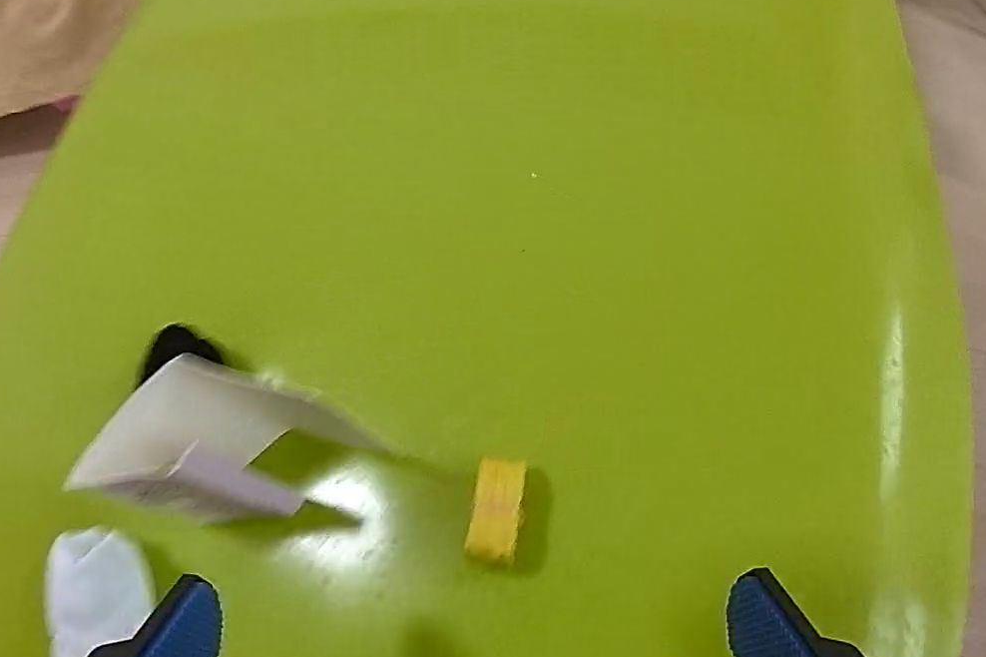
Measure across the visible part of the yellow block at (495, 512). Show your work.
Real size ≈ 2.6 cm
Edges: (487, 560), (505, 462)
Size in the image = √((505 − 487)² + (560 − 462)²) = 100 px
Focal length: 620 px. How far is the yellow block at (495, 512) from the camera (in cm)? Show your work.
Depth = focal length × real size ÷ size in the image = 620 × 2.6 ÷ 100 = 16.1 cm
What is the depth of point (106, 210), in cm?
23.9
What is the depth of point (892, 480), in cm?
15.8
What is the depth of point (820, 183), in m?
0.19
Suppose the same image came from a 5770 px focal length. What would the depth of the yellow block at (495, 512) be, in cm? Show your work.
Depth = focal length × real size ÷ size in the image = 5770 × 2.6 ÷ 100 = 150.0 cm
